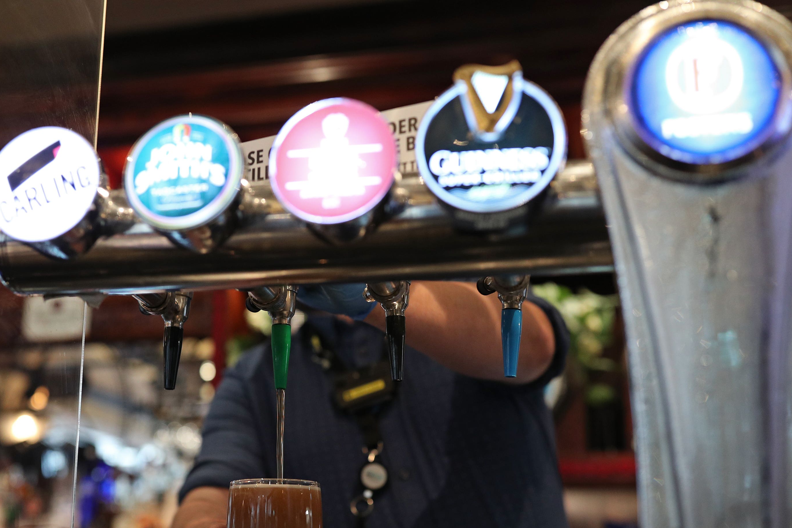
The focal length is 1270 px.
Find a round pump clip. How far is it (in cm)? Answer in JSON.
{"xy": [334, 167], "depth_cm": 81.7}
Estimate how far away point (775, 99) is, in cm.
74.0
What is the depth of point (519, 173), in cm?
78.8
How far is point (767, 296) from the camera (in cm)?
74.4
